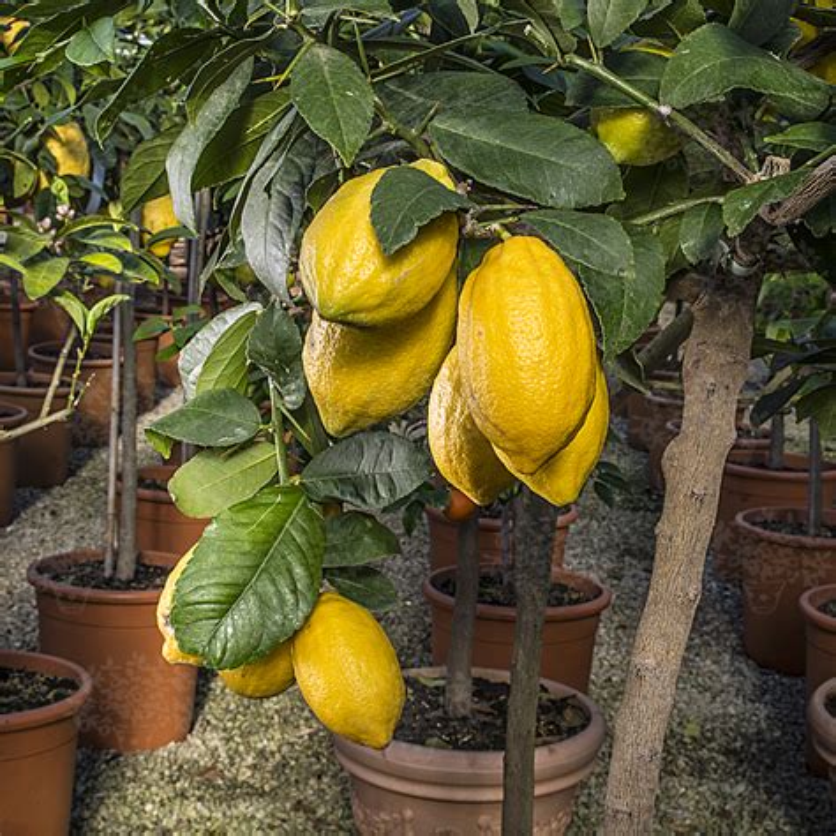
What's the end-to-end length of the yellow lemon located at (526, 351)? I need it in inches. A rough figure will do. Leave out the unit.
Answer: 5
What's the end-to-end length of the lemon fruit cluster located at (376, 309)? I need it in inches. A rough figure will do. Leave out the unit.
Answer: 6
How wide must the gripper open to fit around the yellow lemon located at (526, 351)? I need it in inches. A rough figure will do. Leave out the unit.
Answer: 3
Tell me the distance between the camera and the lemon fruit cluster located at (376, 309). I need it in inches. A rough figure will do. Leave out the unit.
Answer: 43
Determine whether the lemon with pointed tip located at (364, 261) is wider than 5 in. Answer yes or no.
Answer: no
